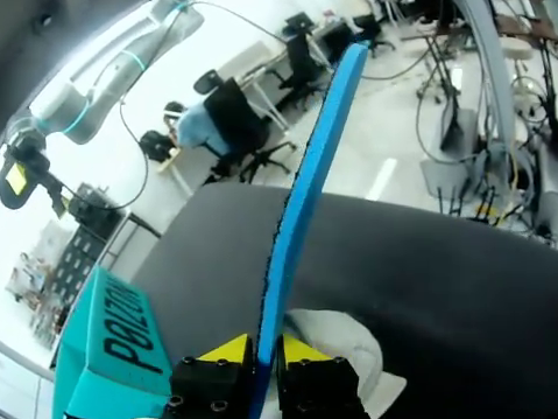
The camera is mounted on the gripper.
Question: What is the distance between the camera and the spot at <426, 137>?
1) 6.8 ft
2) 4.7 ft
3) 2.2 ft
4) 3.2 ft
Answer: 2

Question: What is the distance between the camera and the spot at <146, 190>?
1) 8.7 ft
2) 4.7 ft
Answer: 1

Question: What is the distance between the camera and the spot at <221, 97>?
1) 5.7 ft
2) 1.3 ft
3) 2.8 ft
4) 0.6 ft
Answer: 1

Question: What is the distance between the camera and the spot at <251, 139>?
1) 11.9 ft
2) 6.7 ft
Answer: 2

